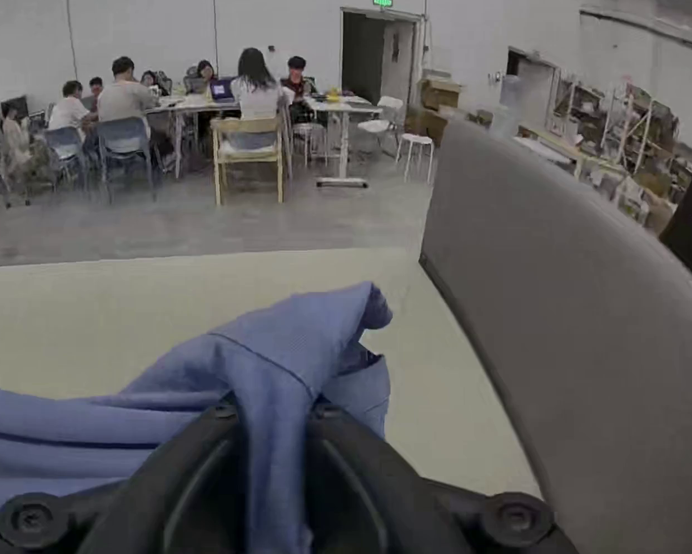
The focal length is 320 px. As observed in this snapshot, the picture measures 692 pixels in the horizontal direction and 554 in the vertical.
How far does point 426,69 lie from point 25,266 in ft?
21.225

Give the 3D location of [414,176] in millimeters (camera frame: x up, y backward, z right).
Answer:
(1132, -3503, 818)

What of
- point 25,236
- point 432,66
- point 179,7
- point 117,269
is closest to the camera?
point 117,269

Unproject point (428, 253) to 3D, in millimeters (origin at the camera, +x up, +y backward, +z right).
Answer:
(78, -1078, 288)

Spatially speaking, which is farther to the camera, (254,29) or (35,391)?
(254,29)

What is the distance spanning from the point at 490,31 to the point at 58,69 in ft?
27.301

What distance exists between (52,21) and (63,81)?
1216 mm

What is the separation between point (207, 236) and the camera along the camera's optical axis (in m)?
2.048

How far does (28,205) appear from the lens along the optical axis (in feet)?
7.215

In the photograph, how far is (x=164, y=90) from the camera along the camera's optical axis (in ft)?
10.970

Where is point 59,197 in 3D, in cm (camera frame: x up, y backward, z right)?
(87.1, -237.7, -308.1)

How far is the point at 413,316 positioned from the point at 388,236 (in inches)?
57.04

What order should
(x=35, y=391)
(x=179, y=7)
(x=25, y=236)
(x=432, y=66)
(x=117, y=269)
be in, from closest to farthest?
(x=35, y=391), (x=117, y=269), (x=25, y=236), (x=179, y=7), (x=432, y=66)

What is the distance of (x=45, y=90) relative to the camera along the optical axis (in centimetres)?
312.3

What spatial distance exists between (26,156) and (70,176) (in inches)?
27.28

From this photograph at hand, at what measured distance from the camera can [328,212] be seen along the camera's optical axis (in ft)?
8.239

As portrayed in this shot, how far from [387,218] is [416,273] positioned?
1.495m

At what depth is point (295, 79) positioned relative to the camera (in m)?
3.273

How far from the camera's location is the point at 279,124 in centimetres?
227.2

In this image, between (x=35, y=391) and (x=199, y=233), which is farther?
(x=199, y=233)

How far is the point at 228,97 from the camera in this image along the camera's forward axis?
8.710 feet

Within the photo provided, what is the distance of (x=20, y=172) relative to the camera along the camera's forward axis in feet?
6.666

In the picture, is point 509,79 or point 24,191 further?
point 509,79
